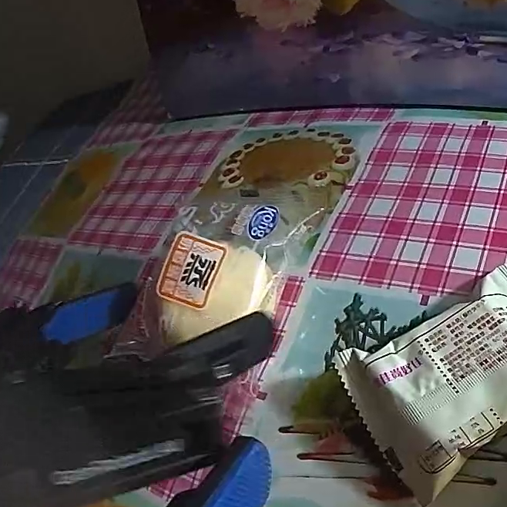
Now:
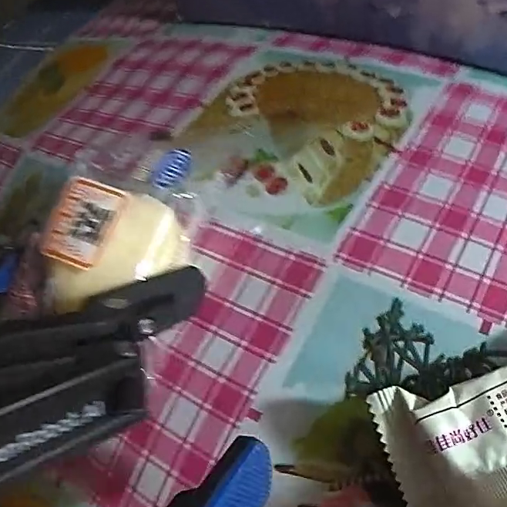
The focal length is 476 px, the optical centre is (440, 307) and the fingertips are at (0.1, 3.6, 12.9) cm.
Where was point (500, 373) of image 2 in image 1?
[427, 324]
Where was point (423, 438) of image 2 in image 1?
[372, 378]
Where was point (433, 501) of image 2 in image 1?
[387, 428]
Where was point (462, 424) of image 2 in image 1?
[400, 364]
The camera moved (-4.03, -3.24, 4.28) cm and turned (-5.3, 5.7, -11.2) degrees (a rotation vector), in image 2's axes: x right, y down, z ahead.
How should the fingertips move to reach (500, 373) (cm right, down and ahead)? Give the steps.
In image 1: (427, 324)
Lens distortion: small
Corrected for the turn = (427, 324) rotated by (5.3, -5.7, 11.2) degrees = (381, 273)
Shift in x = 381 − 500 = -119 px
Pixels from centre = 381 − 440 = -59 px
Depth = (focal length × move right − pixels from centre × move ahead) / shift = (476 × (-4.03) − (-59) × 4.28) / (-119) = (-1918.28 − (-252.52)) / (-119) = -1665.76 / (-119) = 14.0 cm
Right of the camera = (x − centre x) × depth / focal length = (500 − 440) × 14.0 / 476 = 1.8 cm
Down from the camera = (y − centre y) × depth / focal length = (373 − 307) × 14.0 / 476 = 1.9 cm
Offset = (right, down, depth) − fingertips = (1.8, 1.9, 14.0) − (0.1, 3.6, 12.9) = (1.7, -1.7, 1.1) cm
Is that point where the fingertips would close? maybe
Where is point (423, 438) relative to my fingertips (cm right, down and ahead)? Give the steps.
In image 1: (372, 378)
Lens distortion: small
Corrected for the turn = (372, 378) rotated by (5.3, -5.7, 11.2) degrees = (315, 315)
Shift in y = 315 − 438 = -123 px
Pixels from centre = 315 − 307 = 8 px
Depth = (focal length × move down − pixels from centre × move ahead) / shift = (476 × (-3.24) − 8 × 4.28) / (-123) = (-1542.24 − 34.24) / (-123) = -1576.48 / (-123) = 12.8 cm
Right of the camera = (x − centre x) × depth / focal length = (423 − 440) × 12.8 / 476 = -0.5 cm
Down from the camera = (y − centre y) × depth / focal length = (438 − 307) × 12.8 / 476 = 3.5 cm
Offset = (right, down, depth) − fingertips = (-0.5, 3.5, 12.8) − (0.1, 3.6, 12.9) = (-0.6, -0.1, -0.1) cm
Is that point where the fingertips would close? yes
